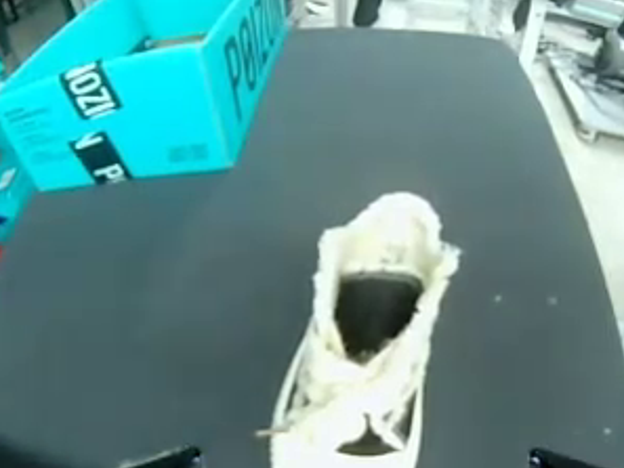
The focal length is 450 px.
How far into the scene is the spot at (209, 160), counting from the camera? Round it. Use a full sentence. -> The distance between the lens and the spot at (209, 160) is 48 cm.
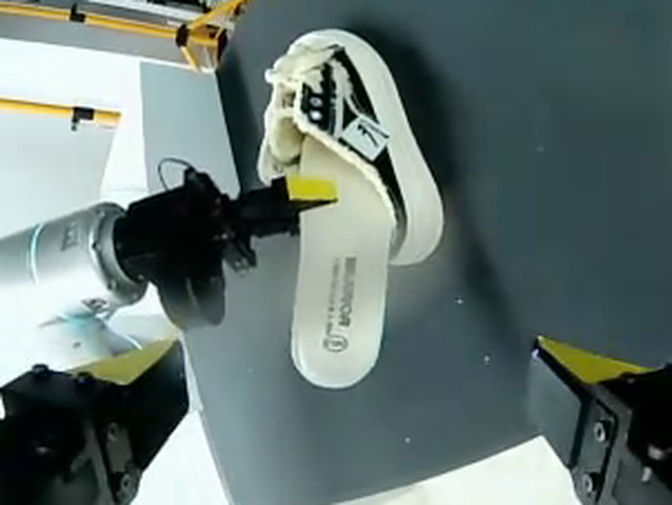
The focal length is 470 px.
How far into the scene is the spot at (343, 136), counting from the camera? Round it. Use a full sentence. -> The distance between the lens and the spot at (343, 136) is 35 cm.
